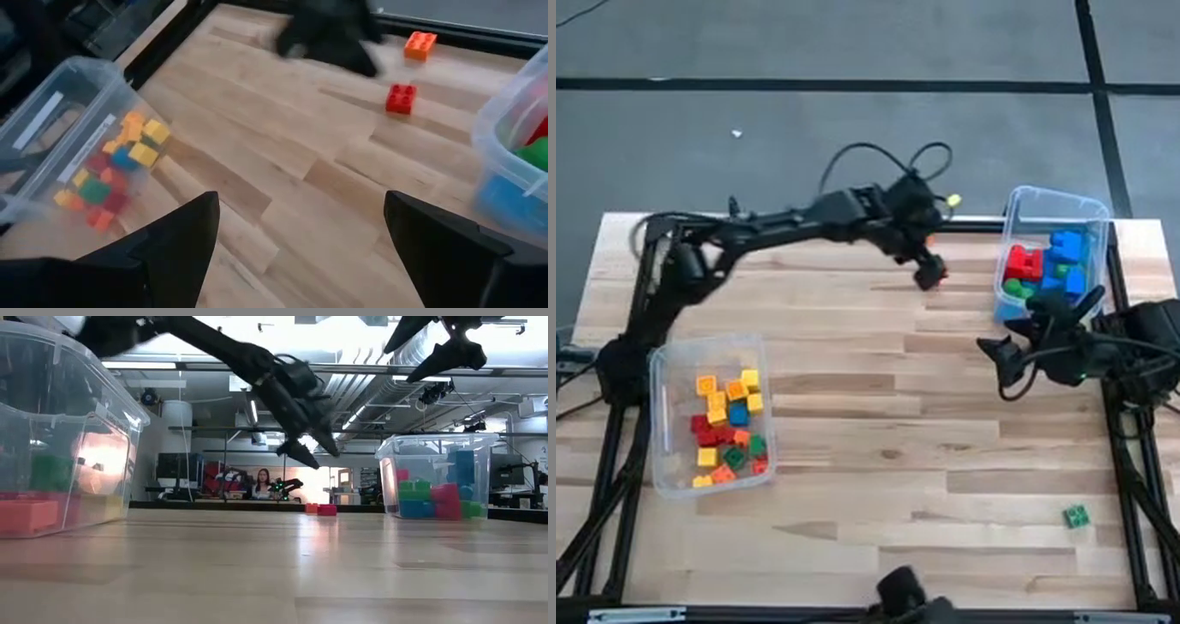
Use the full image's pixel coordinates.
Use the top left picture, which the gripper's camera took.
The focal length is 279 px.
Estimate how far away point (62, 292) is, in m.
0.039
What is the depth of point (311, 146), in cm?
39.5
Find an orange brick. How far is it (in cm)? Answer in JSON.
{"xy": [420, 45], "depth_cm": 38.3}
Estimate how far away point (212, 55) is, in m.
0.592
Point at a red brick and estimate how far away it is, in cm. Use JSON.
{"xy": [401, 98], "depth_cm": 35.9}
